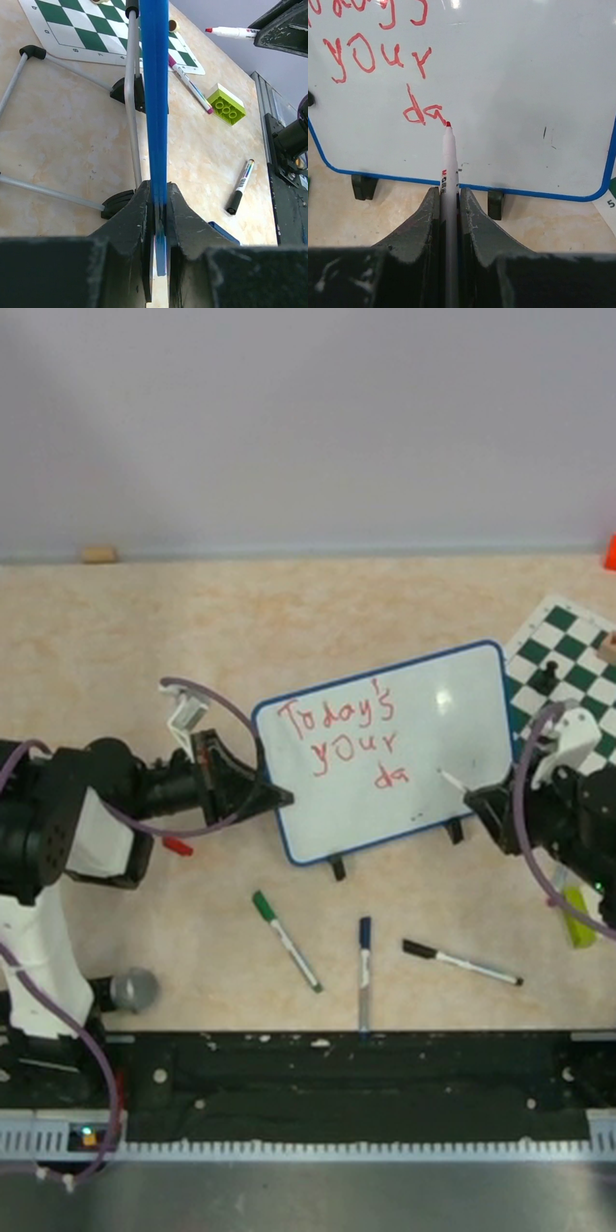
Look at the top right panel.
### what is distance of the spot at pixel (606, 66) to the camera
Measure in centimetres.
18.1 cm

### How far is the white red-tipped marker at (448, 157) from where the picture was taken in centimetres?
16.0 cm

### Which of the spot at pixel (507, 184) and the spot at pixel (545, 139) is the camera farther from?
The spot at pixel (507, 184)

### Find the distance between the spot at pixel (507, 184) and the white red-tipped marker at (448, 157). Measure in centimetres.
10.9 cm

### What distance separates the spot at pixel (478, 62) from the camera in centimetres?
20.5 cm

